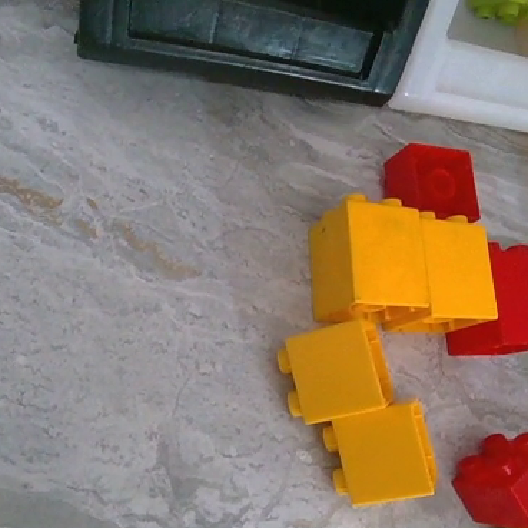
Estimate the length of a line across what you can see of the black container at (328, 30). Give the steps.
True span: about 12.1 cm
Edge pixels: (77, 35), (415, 35)
Apparent span = 415 - 77 = 338 px
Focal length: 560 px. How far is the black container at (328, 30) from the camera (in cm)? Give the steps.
Distance from the camera = focal length * true span / apparent span = 560 * 12.1 / 338 = 20.0 cm
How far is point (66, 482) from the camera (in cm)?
17.7
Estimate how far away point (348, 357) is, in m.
0.193
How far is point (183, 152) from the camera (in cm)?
21.7
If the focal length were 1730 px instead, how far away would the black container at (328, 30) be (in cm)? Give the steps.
Distance from the camera = focal length * true span / apparent span = 1730 * 12.1 / 338 = 61.9 cm
